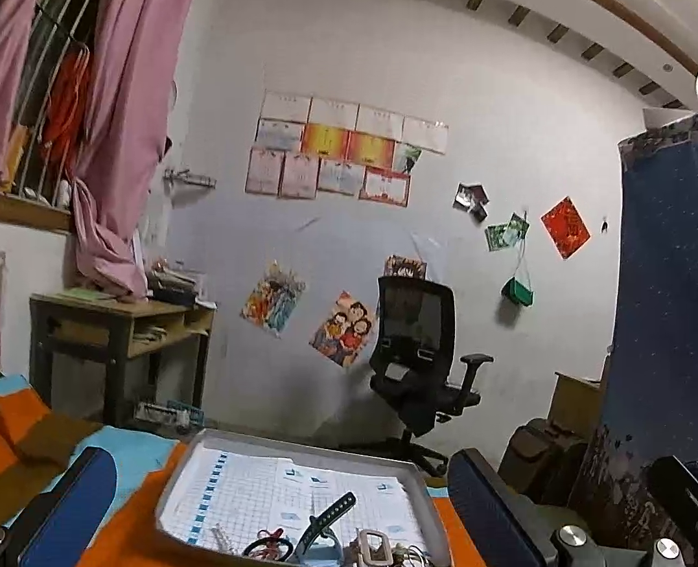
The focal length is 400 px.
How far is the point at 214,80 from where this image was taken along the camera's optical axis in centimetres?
226.9

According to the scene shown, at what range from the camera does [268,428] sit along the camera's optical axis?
7.320 feet

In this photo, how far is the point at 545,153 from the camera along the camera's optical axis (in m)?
2.464

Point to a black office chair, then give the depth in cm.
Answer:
(418, 366), 175.1 cm

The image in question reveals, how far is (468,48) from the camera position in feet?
8.056

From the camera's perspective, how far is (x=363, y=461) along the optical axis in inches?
23.23

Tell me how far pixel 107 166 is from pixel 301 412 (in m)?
1.694

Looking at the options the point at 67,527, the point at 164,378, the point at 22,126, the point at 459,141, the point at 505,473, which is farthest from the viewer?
the point at 459,141

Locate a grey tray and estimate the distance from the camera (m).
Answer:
(172,496), 0.400 m

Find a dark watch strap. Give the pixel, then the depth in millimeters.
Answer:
(326, 518), 357 millimeters

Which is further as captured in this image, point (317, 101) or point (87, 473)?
point (317, 101)

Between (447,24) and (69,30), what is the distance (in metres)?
2.495

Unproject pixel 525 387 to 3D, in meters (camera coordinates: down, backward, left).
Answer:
(0.637, -2.381, -1.186)

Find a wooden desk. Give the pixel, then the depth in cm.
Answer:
(120, 334), 103.6 cm

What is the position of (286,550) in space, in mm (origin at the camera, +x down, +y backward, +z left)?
(300, -374, 61)

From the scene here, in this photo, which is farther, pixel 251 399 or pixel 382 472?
pixel 251 399

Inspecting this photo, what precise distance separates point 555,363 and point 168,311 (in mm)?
2363

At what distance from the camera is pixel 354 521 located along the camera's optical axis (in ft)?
1.506

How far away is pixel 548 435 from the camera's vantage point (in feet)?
4.568

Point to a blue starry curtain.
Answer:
(697, 308)

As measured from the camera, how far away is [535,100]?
248.4 cm

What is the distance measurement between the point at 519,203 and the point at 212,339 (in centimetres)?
211.9
